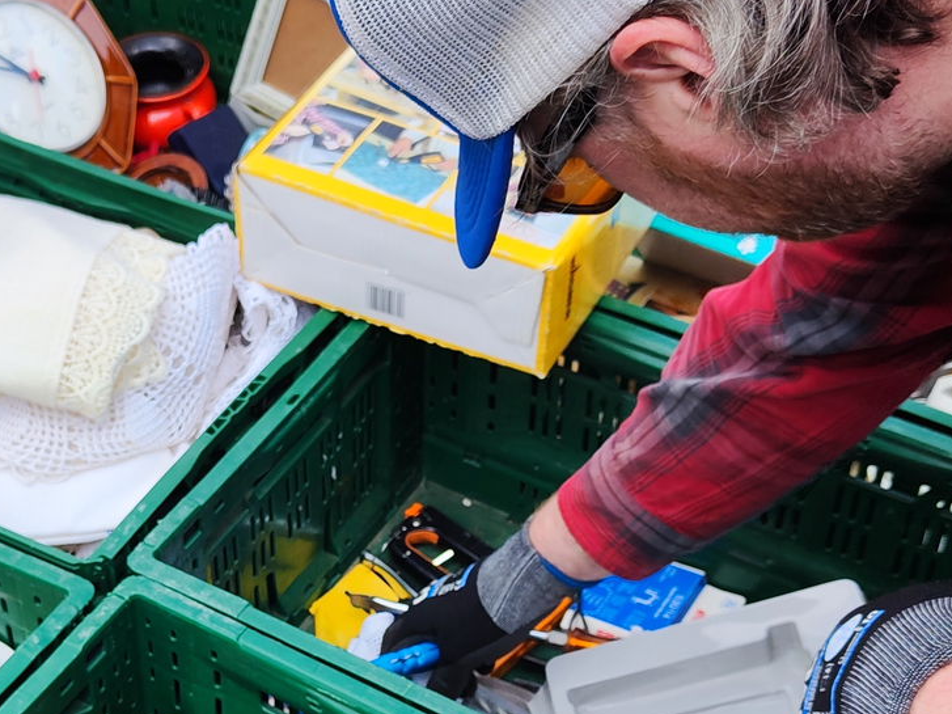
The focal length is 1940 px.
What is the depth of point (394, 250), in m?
1.475
